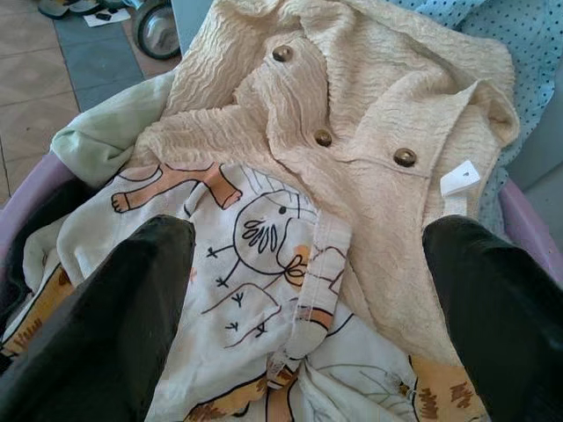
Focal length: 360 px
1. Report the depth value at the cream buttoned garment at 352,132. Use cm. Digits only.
25.8
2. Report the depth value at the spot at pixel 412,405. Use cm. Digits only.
15.8
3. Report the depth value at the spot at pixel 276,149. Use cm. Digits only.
24.9
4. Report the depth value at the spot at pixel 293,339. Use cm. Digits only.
17.0
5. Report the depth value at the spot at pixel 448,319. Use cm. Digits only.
9.3
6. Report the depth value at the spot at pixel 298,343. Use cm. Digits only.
17.1
